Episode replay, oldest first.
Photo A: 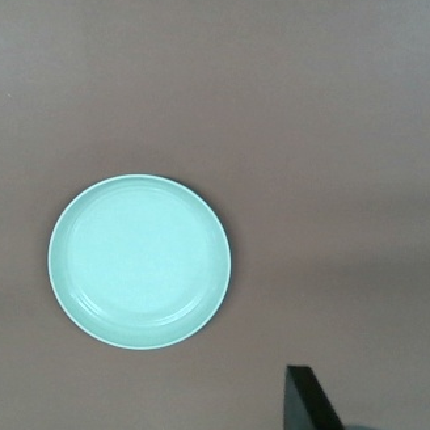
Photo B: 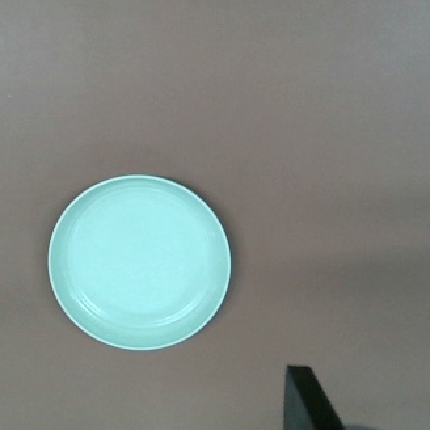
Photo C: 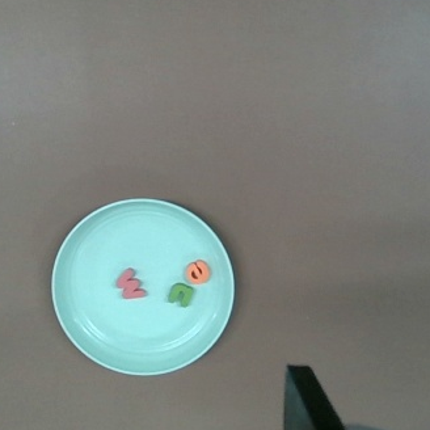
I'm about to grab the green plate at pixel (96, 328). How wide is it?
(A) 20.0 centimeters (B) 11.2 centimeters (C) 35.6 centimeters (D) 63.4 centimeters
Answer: (A) 20.0 centimeters
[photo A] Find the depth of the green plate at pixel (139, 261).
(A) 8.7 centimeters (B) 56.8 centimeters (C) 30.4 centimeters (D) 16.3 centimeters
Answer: (B) 56.8 centimeters
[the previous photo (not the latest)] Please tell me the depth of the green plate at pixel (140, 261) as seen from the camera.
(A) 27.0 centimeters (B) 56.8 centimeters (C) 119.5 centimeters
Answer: (B) 56.8 centimeters
